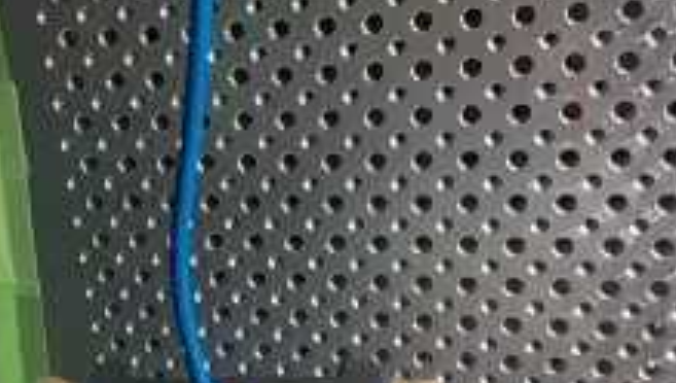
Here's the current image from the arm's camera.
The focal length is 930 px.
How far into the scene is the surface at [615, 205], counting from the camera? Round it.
about 42 cm
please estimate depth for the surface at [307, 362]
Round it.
about 46 cm
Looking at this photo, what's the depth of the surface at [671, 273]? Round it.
about 42 cm
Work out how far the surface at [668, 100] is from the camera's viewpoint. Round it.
about 40 cm
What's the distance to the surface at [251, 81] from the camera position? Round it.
about 42 cm
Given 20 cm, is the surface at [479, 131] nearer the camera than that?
no
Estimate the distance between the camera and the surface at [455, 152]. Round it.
about 42 cm
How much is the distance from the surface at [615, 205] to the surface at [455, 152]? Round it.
about 7 cm
